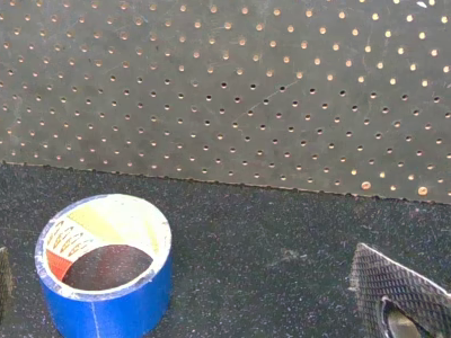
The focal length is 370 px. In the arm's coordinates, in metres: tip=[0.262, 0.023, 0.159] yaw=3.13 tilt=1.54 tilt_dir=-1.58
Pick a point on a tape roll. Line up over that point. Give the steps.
Tape roll: at (105, 264)
Where the gripper would land: below the picture
Offset right in the picture ≈ -0.058 m
Offset up in the picture ≈ 0.126 m
Picture right, in the arm's axes = (cos(yaw), sin(yaw)) = (cos(3.13), sin(3.13)) = (-1.000, 0.012)
Picture up, in the arm's axes = (-sin(yaw), cos(yaw)) = (-0.012, -1.000)
Move = offset right × picture right + offset up × picture up = -0.058 × (-1.000, 0.012) + 0.126 × (-0.012, -1.000) = (0.056, -0.127) m
Goal = tip + move = (0.262, 0.023) + (0.056, -0.127) = (0.318, -0.104) m
Length of the move = √(0.056² + (-0.127)²) = 0.139 m
Lined up already (within 0.02 m)? 0.139 ≥ 0.02, so no
